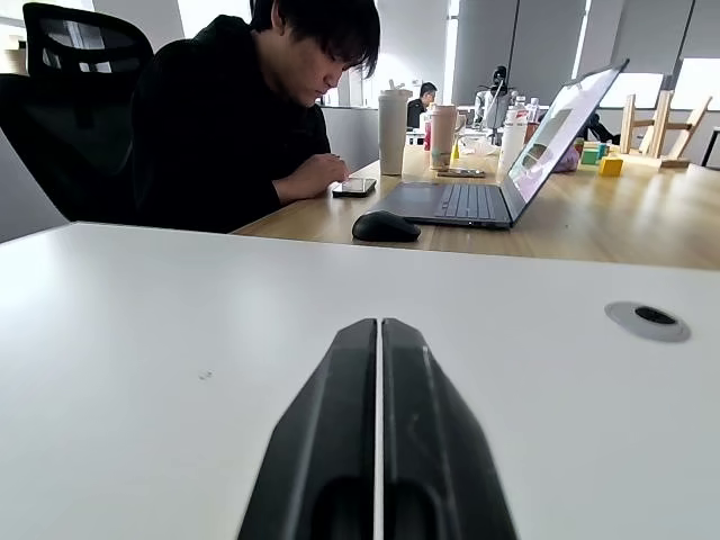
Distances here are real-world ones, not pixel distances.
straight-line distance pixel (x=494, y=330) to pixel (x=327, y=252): 21.5 centimeters
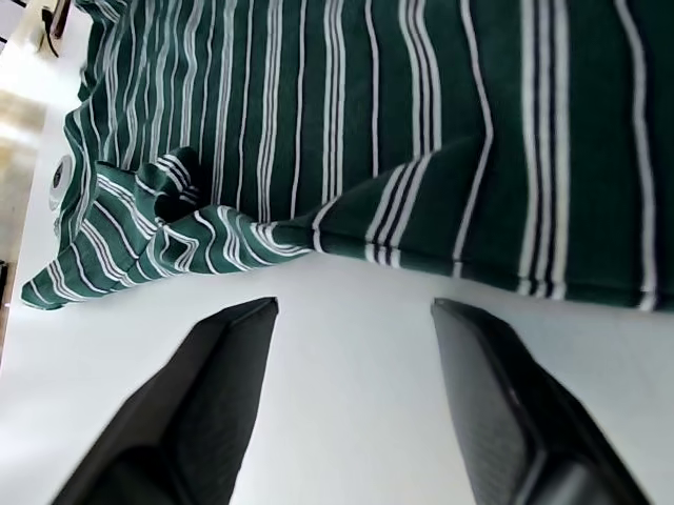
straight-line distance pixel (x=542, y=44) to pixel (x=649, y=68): 2.9 centimeters
